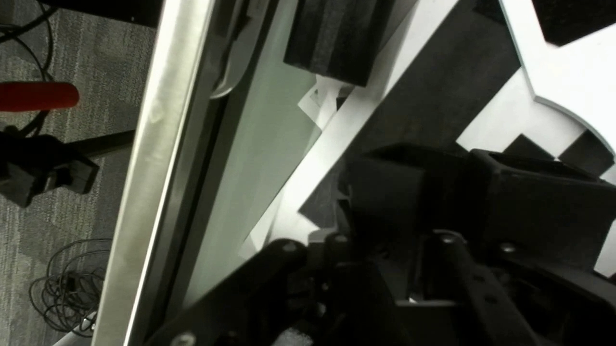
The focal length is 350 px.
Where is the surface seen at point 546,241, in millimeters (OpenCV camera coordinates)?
(84, 23, 125)

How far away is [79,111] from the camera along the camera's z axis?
1036 millimetres

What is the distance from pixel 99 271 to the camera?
3.881 feet

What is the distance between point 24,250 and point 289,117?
146.8cm

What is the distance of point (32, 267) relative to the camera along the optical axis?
1251 millimetres

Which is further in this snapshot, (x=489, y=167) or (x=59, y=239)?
(x=59, y=239)

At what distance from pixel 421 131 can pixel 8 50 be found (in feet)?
4.297

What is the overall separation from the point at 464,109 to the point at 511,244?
0.074m

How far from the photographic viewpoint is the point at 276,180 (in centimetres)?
20.3

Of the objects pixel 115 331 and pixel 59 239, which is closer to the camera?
pixel 115 331

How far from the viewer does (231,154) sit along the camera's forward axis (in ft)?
0.674

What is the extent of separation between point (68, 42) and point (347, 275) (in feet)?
3.880

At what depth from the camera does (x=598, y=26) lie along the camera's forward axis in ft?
0.486

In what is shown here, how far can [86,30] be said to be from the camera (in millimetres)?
958

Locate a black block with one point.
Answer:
(385, 189)

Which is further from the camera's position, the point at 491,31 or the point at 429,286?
the point at 491,31

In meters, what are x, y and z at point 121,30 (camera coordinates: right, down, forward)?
(-0.500, -0.384, 0.939)

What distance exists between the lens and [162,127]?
0.129 metres
